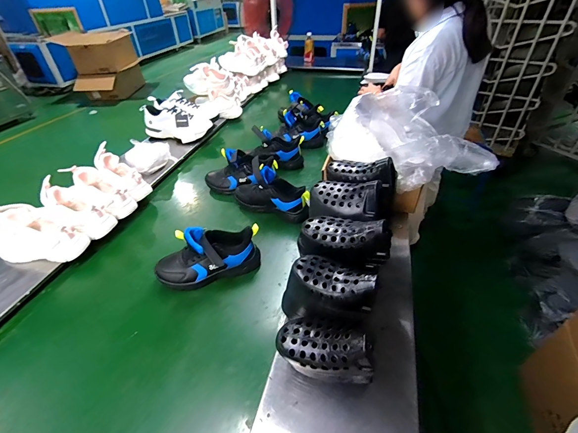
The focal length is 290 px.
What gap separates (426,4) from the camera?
1151 millimetres

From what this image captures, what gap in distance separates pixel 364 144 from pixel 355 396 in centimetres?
64.1

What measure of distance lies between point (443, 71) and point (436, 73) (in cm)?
2.8

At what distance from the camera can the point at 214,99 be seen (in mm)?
1395

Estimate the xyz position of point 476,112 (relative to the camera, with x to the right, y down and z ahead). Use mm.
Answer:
(1404, -777, 2194)

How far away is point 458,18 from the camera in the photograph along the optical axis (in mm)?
1009

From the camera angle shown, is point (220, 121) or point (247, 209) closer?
point (247, 209)

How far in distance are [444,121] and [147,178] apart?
1189 millimetres

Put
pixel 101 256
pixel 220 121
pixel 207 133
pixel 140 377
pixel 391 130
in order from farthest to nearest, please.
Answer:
pixel 220 121 > pixel 207 133 > pixel 391 130 > pixel 101 256 > pixel 140 377

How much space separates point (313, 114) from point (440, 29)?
1.721ft

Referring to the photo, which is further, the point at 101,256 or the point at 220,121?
the point at 220,121

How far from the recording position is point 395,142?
0.868 metres

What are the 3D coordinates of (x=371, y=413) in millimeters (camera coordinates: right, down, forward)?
(125, 300, 445)

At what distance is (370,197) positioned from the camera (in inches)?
22.50

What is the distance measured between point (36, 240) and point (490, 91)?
8.772 feet

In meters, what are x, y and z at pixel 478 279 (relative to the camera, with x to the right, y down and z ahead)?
(0.992, 0.327, 1.530)

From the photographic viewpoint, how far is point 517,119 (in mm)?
2098

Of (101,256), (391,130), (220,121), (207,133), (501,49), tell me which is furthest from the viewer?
(501,49)

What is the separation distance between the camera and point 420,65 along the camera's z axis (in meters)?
1.054

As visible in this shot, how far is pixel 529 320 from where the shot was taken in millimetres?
1285

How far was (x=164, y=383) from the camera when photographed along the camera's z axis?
0.526 metres

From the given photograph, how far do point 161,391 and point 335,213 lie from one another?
18.11 inches

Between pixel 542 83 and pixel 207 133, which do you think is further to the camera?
pixel 542 83
